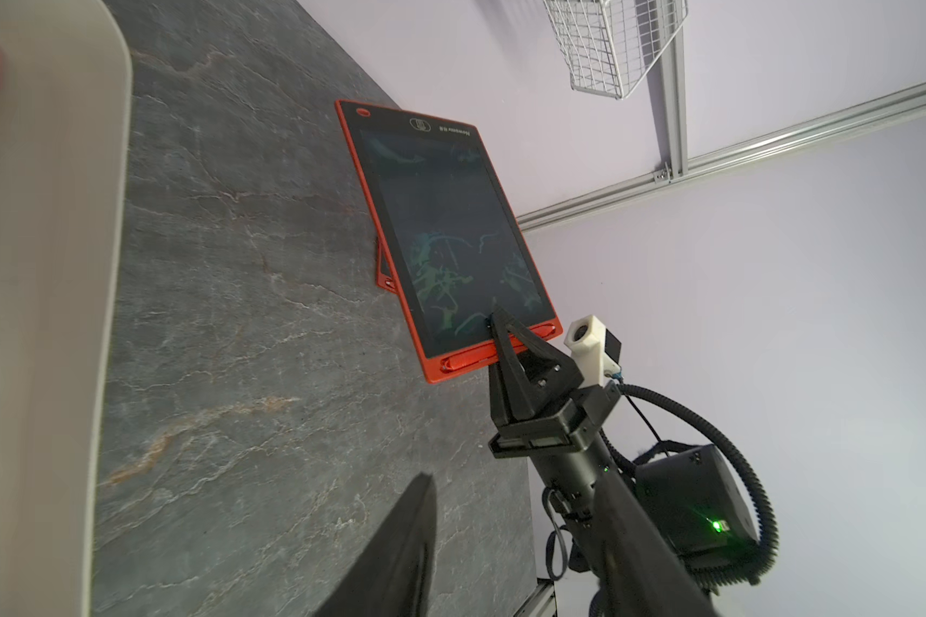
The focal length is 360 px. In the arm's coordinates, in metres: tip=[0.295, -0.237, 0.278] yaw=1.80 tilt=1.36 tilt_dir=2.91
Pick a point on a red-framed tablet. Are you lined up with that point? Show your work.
Red-framed tablet: pixel (453, 246)
Spot straight below the gripper: (52, 525)
Offset right in the image ≈ 0.085 m
Offset up in the image ≈ 0.177 m
Image right, in the arm's axes = (cos(yaw), sin(yaw)) = (cos(1.80), sin(1.80)) = (-0.227, 0.974)
Image up, in the arm's axes = (-sin(yaw), cos(yaw)) = (-0.974, -0.227)
Move = offset right × image right + offset up × image up = 0.085 × (-0.227, 0.974) + 0.177 × (-0.974, -0.227) = (-0.192, 0.043) m
New position = tip + move = (0.295, -0.237) + (-0.192, 0.043) = (0.103, -0.194) m
Distance to move = √((-0.192)² + 0.043²) = 0.197 m
Lined up (within 0.02 m)? 0.197 ≥ 0.02, so no
